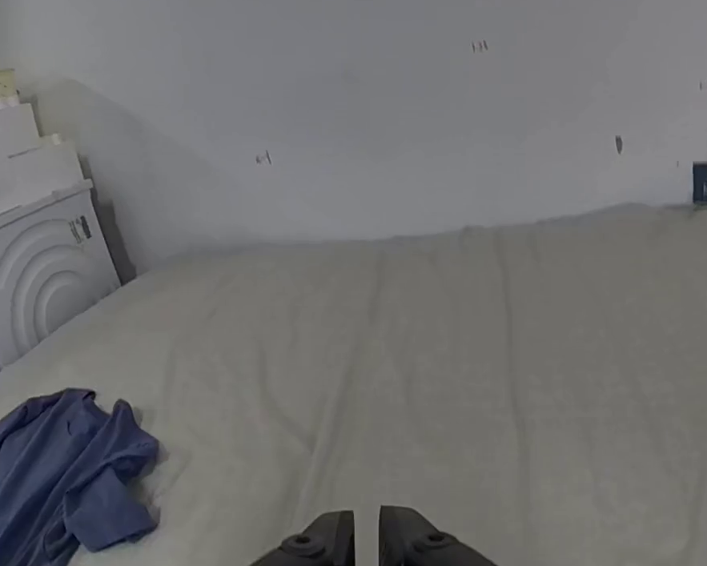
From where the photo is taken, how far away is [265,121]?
1.245 m

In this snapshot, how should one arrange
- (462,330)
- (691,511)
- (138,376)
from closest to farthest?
1. (691,511)
2. (462,330)
3. (138,376)

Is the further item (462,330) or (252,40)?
(252,40)

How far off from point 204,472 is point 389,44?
1.069m

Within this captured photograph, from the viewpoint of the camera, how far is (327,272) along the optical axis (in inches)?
38.98

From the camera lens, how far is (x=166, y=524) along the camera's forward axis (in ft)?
1.312

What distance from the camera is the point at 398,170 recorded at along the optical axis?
1.211 metres

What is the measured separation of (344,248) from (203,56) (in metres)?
0.725

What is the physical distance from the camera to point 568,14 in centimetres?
94.4

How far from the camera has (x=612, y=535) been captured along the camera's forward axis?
29.2cm

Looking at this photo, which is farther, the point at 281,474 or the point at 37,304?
the point at 37,304

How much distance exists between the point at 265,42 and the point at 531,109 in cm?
73.8

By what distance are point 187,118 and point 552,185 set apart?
1076 millimetres

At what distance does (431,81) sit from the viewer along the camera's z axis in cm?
110.0

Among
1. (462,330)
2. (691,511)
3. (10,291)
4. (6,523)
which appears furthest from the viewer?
(10,291)

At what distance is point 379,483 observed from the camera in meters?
0.408

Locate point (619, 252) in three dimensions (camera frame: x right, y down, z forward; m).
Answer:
(0.516, -0.066, 0.791)

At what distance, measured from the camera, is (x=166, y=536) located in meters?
0.384

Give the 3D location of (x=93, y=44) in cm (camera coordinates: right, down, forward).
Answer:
(-88.2, -81.8, 126.0)

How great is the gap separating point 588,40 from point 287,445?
3.754ft

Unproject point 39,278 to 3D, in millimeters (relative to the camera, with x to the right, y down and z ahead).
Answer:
(-896, -26, 1111)

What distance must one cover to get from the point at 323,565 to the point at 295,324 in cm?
70.2

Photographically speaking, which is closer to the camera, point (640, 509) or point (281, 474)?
point (640, 509)
